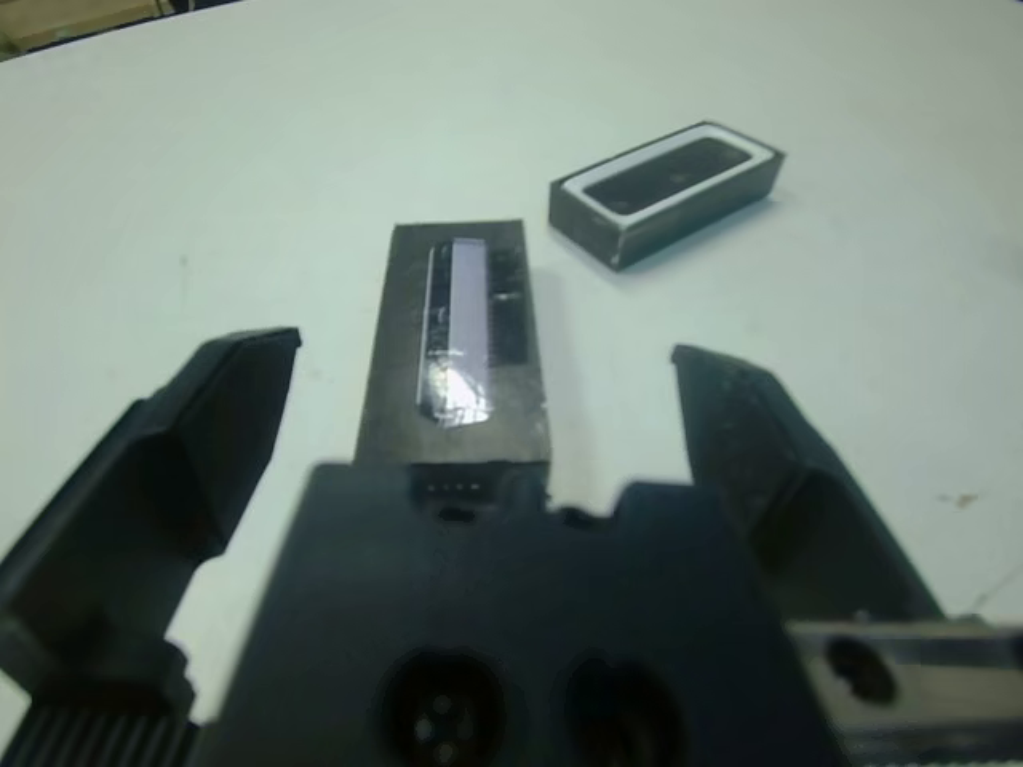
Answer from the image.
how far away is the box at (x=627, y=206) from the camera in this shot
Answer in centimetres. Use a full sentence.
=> The depth of the box at (x=627, y=206) is 20.1 cm.
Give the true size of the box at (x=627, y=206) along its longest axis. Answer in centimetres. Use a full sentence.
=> At its longest, the box at (x=627, y=206) measures roughly 11.0 cm.
